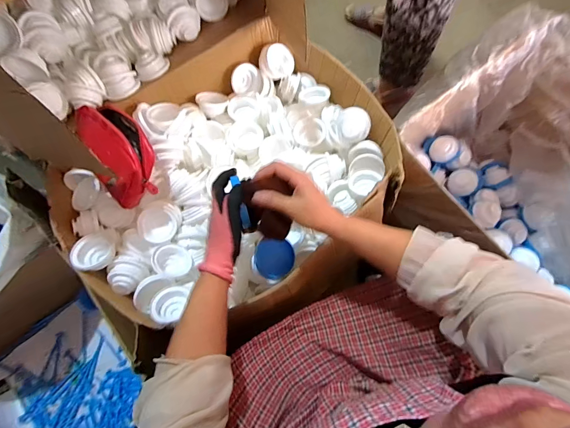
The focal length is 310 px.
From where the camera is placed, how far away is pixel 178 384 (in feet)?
1.149

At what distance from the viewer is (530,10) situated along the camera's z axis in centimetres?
70.0

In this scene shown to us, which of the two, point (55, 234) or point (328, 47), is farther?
point (328, 47)

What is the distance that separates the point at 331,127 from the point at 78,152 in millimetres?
502

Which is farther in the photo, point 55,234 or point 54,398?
point 54,398

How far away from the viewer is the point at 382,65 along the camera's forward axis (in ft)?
3.279

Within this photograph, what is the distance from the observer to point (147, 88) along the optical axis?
2.296 feet

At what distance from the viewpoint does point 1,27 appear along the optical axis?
635 millimetres

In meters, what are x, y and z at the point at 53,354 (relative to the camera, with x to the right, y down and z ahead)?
(-0.599, 0.365, 0.817)

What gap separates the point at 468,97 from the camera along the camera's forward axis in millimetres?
758

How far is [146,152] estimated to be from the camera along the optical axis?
22.71 inches

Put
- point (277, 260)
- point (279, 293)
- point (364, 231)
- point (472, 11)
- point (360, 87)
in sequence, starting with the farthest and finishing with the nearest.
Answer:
point (472, 11)
point (360, 87)
point (277, 260)
point (279, 293)
point (364, 231)

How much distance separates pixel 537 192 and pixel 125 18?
1.038 meters

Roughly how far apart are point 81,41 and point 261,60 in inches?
15.47

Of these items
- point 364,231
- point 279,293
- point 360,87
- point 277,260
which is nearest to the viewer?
point 364,231

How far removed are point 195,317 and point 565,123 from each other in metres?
0.916

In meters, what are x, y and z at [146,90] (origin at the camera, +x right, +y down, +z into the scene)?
(-0.304, -0.271, 0.701)

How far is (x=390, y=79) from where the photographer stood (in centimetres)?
103.3

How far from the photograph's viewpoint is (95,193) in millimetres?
655

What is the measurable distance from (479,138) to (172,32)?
83.9cm

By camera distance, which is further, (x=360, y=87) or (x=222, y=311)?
(x=360, y=87)

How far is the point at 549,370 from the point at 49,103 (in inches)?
33.51

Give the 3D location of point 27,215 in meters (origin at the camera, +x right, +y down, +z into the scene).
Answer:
(-0.517, 0.005, 0.641)
